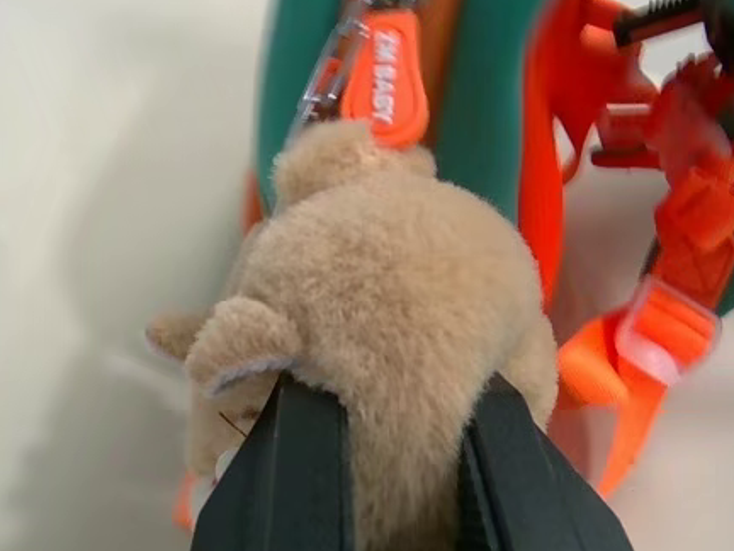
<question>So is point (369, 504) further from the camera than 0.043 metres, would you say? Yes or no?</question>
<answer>Yes.</answer>
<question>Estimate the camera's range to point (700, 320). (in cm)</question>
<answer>21.2</answer>
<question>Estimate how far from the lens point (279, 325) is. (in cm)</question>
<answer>7.6</answer>
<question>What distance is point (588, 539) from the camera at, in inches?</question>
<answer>2.5</answer>
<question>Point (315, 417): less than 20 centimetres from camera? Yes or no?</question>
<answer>Yes.</answer>
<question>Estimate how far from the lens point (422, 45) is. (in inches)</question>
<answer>6.1</answer>
